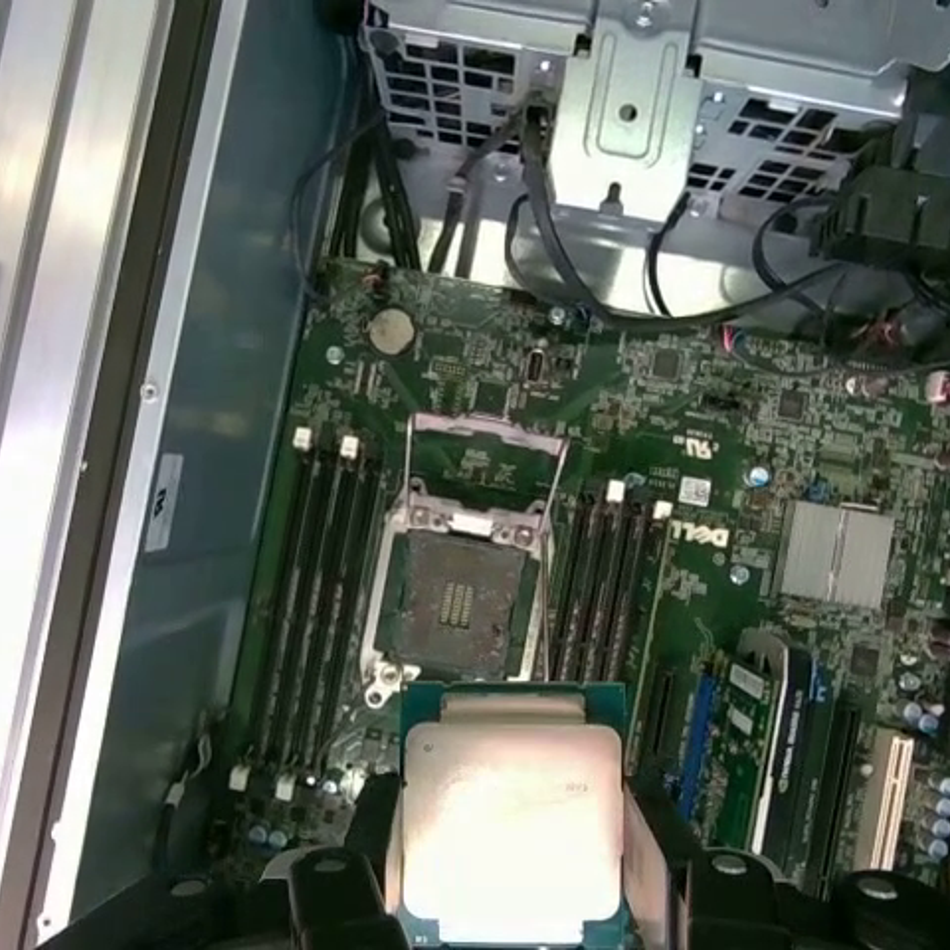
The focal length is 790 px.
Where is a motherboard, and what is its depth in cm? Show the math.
Location: (517, 493)
Endpoints: (258, 567), (944, 594)
Apparent size = sqrt((944 - 258)**2 + (594 - 567)**2) = 687 px
Physical size ~ 30.5 cm
Distance = focal length * physical size / apparent size = 790 * 30.5 / 687 = 35.1 cm
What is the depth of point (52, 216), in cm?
37.7
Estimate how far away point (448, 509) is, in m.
0.340
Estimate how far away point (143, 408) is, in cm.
20.1
